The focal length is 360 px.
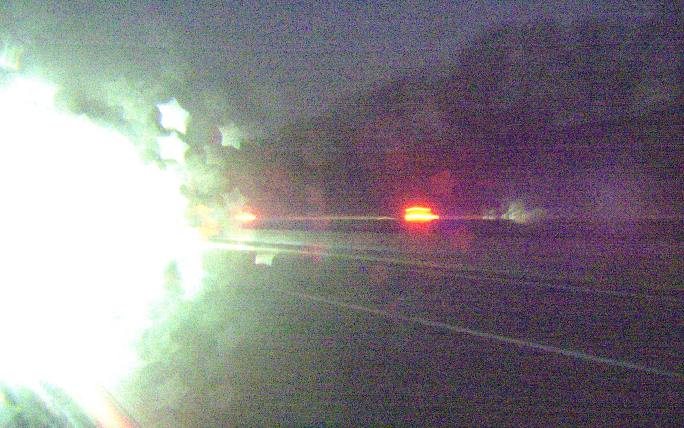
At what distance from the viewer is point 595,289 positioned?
273 inches

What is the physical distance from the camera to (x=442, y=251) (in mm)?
10477

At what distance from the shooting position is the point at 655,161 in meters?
29.5

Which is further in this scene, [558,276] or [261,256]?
[261,256]

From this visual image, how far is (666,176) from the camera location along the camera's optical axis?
1096 inches

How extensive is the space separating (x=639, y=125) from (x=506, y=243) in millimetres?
34545

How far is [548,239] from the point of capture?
8688 mm

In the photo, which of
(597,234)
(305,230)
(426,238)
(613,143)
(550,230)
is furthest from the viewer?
(613,143)

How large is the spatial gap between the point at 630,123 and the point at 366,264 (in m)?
35.6

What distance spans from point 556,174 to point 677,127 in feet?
56.5

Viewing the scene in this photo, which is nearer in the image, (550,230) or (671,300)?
(671,300)

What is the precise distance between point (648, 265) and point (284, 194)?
59.8 m

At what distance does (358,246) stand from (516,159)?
41.2 metres

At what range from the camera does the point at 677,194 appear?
26808mm

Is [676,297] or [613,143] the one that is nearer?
[676,297]

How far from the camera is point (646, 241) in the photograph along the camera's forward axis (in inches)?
296

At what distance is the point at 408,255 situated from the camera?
36.8 ft

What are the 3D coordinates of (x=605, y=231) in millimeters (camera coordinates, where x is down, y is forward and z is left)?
(420, 8199, -6207)

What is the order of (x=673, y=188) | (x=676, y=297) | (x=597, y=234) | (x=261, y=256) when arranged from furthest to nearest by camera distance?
(x=673, y=188) → (x=261, y=256) → (x=597, y=234) → (x=676, y=297)

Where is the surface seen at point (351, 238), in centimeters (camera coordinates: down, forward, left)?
(89, 1289, -54)

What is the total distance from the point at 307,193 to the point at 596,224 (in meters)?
52.4

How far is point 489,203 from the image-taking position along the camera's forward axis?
38.0 metres

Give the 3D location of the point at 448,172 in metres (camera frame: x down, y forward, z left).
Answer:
(-5.76, 51.73, -16.27)
